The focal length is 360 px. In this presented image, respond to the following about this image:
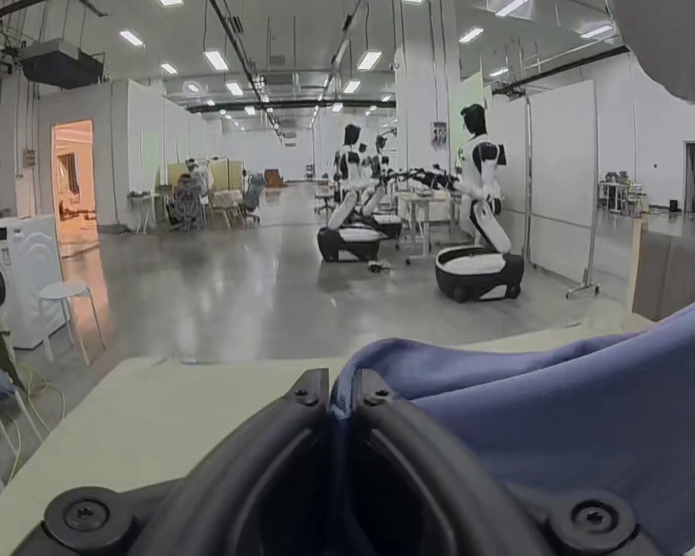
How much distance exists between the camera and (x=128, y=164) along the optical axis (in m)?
5.863

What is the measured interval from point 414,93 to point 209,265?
4538mm

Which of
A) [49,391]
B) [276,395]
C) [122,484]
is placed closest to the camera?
[122,484]

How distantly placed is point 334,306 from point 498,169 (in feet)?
8.539

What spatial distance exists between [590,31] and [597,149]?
7.532 metres

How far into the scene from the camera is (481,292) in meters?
2.704

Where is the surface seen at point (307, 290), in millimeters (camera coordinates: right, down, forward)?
(-365, 116, 3273)

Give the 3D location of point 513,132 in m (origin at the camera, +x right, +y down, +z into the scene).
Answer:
(1.856, -1.552, 3.425)

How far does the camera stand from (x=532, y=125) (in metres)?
3.077

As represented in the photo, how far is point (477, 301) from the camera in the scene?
109.96 inches

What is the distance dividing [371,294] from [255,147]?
19.903 ft

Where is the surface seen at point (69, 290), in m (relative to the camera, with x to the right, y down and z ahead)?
(-1.624, 0.139, 1.691)

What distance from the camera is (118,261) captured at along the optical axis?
4.245m

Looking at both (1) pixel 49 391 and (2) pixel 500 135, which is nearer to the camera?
(1) pixel 49 391

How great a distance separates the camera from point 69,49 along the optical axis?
400.2 cm

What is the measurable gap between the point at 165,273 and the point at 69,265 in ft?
5.376

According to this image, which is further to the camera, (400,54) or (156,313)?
(400,54)

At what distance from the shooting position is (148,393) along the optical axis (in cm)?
89.2

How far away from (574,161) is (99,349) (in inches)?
155.16

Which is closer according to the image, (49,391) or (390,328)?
(49,391)

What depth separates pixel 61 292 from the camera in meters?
1.644

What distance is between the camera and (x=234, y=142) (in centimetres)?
765.7

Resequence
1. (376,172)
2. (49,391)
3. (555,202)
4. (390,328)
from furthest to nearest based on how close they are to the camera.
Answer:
1. (376,172)
2. (555,202)
3. (390,328)
4. (49,391)
